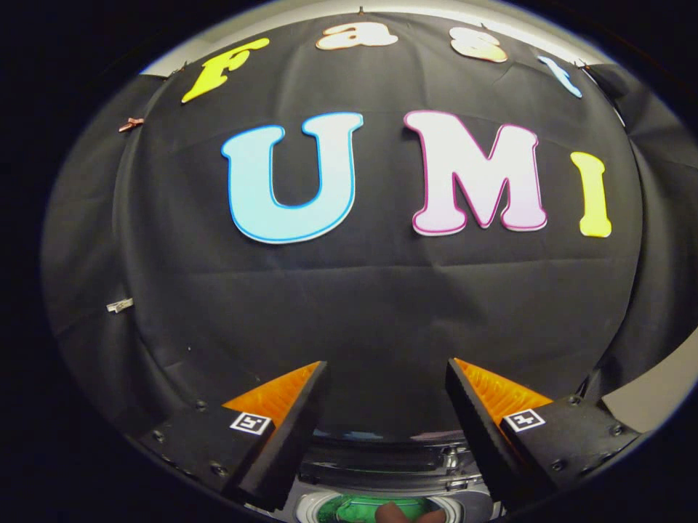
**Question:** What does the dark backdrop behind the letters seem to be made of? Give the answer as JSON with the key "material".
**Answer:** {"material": "fabric"}

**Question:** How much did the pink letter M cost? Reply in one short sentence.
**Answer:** I can't tell the price of the letter from a photo.

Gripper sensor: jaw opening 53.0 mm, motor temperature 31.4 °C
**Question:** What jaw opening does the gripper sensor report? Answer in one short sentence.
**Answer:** The gripper sensor reports a jaw opening of 53.0 mm.

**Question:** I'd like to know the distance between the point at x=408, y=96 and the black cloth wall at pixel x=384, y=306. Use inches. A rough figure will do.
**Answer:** The vector from the point at x=408, y=96 to the black cloth wall at pixel x=384, y=306 has a length of 22 inches.

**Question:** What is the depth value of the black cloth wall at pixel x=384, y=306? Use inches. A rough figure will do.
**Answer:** The z-distance from the camera to the black cloth wall at pixel x=384, y=306 is 19 inches.

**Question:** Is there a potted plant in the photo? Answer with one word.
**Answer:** No

